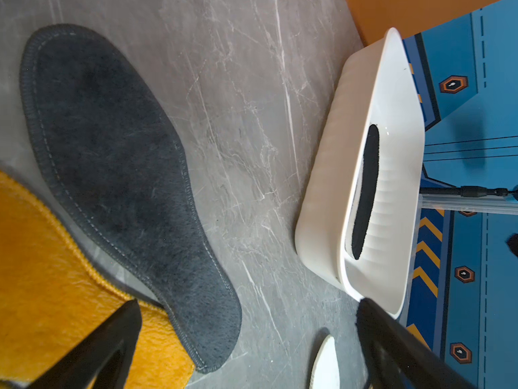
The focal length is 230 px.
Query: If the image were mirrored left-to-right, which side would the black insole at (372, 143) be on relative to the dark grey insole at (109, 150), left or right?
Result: left
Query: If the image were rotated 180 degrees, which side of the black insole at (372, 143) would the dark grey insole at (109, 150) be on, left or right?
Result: right
